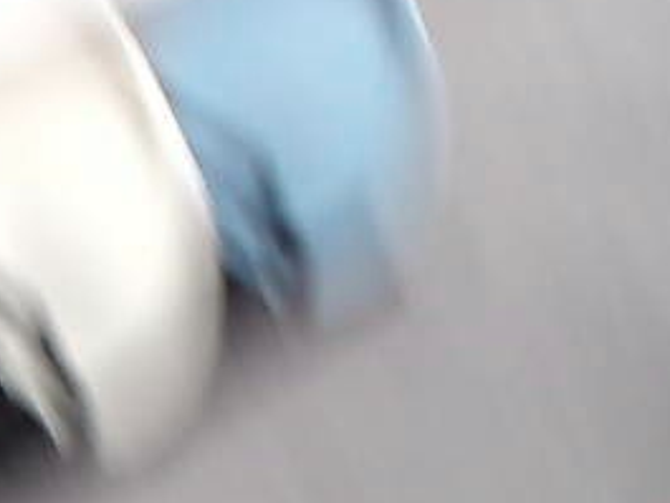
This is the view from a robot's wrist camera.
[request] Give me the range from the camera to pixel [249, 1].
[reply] approx. 68.2 cm
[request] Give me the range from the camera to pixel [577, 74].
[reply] approx. 84.9 cm
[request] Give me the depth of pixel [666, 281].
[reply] approx. 69.7 cm
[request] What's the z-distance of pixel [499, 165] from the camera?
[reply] approx. 77.6 cm
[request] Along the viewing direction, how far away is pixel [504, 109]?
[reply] approx. 81.8 cm
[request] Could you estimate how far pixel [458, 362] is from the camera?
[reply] approx. 64.2 cm
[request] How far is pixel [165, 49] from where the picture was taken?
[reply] approx. 70.5 cm
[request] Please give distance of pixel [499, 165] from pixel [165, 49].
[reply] approx. 23.1 cm
